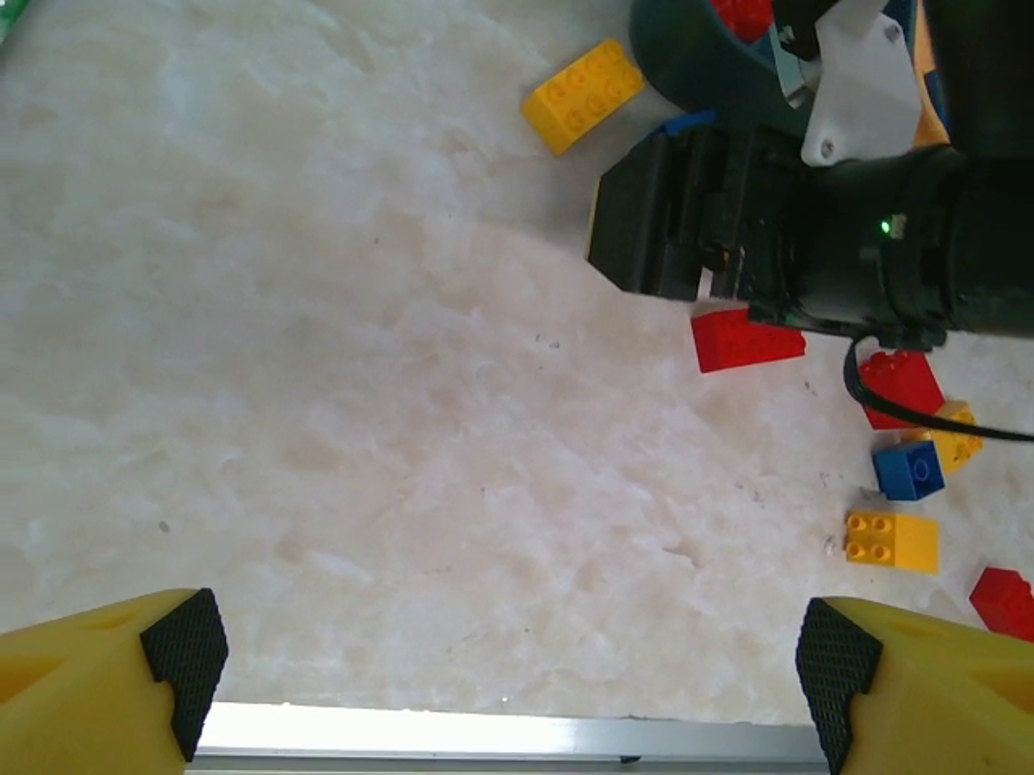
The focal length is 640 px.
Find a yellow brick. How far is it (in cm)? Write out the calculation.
Pixel: (598, 81)
Edge pixels: (563, 69), (602, 119)
Apparent size = sqrt((602 - 563)^2 + (119 - 69)^2) = 63 px
Actual size: about 3.1 cm
Depth = focal length * actual size / apparent size = 640 * 3.1 / 63 = 31.5 cm
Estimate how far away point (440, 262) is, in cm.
30.1
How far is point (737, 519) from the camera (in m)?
0.35
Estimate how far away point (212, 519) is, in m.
0.25
